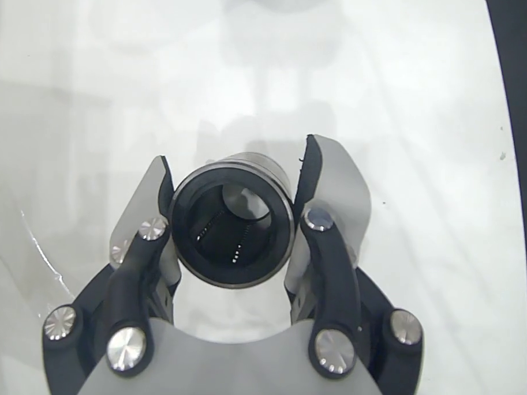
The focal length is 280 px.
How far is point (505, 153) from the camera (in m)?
0.15
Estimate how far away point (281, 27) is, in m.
0.16
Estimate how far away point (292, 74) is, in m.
0.16
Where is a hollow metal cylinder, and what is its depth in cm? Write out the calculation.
Location: (230, 269)
Edges: (215, 162), (251, 286)
Span in the image = √((251 − 215)² + (286 − 162)²) = 129 px
Actual span ≈ 4.9 cm
Distance from the camera = focal length × actual span ÷ span in the image = 280 × 4.9 ÷ 129 = 10.6 cm
